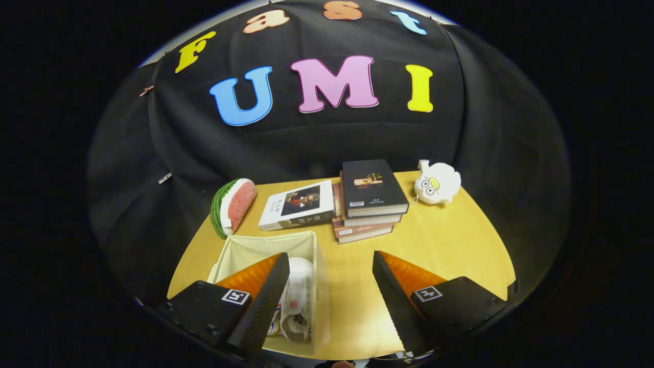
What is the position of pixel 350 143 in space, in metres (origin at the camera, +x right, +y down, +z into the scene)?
(0.089, -0.248, 0.744)

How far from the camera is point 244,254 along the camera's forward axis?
0.315m

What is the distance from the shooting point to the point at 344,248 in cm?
43.7

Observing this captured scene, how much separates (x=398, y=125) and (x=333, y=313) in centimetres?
84.9

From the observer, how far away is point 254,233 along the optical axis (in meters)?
0.523

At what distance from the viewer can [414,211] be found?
514 millimetres

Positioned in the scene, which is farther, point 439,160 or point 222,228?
point 439,160

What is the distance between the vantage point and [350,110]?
649mm

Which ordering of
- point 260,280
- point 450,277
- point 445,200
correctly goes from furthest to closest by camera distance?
point 445,200 → point 450,277 → point 260,280

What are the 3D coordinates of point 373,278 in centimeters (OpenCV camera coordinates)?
(10.2, 24.2, 34.0)

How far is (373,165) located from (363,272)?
413 mm

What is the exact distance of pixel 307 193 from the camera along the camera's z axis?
0.570m

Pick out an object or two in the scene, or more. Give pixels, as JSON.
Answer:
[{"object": "shoe", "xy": [298, 301]}, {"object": "box", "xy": [321, 286]}]

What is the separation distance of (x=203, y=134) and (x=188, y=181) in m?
0.373

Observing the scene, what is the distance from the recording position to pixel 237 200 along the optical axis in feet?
1.840

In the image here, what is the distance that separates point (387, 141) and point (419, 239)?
54.4cm

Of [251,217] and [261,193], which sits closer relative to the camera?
[251,217]

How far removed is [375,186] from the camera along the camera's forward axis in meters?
0.474
